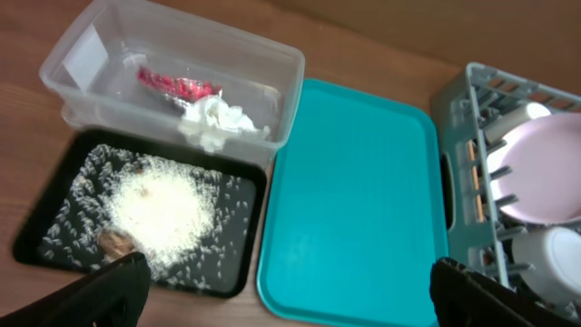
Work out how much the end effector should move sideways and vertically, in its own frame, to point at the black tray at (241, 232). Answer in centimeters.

left: 7.4 / down: 20.5

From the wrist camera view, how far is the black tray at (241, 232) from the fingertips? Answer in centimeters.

34.7

